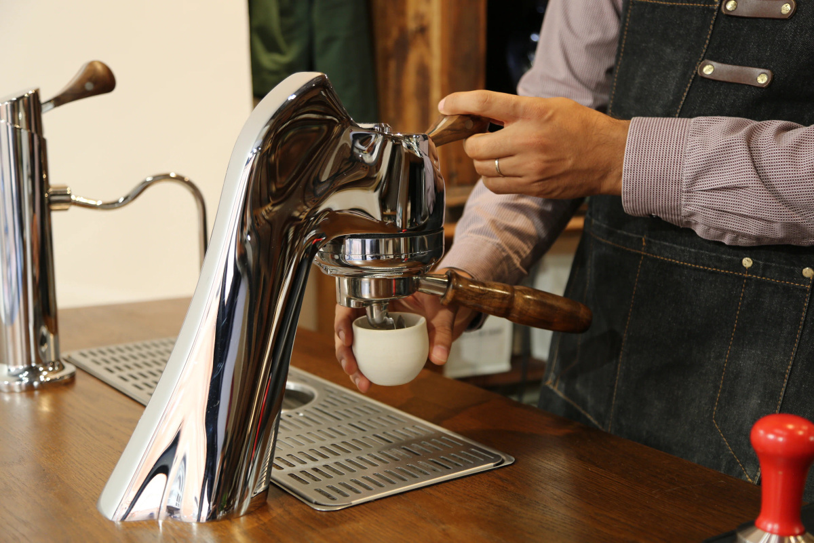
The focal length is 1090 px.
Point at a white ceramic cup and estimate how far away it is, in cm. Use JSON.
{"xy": [391, 350], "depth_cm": 90.9}
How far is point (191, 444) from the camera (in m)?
0.841
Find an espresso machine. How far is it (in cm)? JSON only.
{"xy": [264, 285], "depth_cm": 84.7}
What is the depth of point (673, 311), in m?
1.230
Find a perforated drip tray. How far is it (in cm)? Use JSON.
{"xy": [324, 432], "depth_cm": 103.9}
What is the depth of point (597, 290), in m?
1.336
